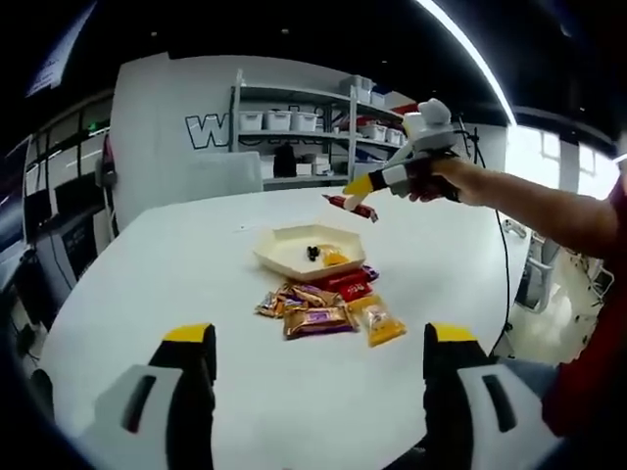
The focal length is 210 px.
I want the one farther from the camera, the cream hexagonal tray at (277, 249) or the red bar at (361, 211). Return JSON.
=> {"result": "cream hexagonal tray"}
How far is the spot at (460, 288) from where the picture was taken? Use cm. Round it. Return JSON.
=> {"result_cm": 30}
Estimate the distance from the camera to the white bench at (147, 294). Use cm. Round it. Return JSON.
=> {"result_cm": 26}
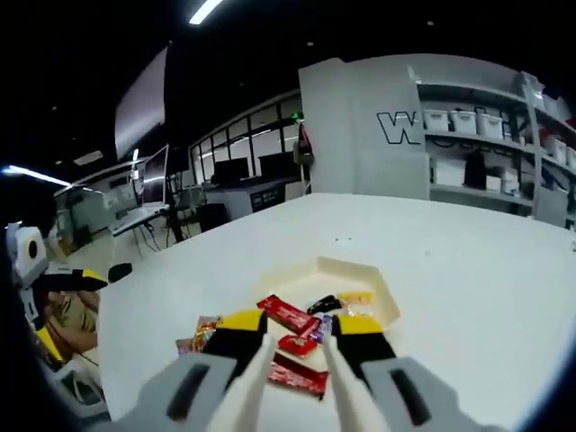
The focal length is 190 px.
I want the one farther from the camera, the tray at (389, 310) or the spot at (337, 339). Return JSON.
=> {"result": "tray at (389, 310)"}
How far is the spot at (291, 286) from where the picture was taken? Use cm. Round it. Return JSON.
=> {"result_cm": 31}
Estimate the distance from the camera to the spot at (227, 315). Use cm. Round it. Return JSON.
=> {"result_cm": 26}
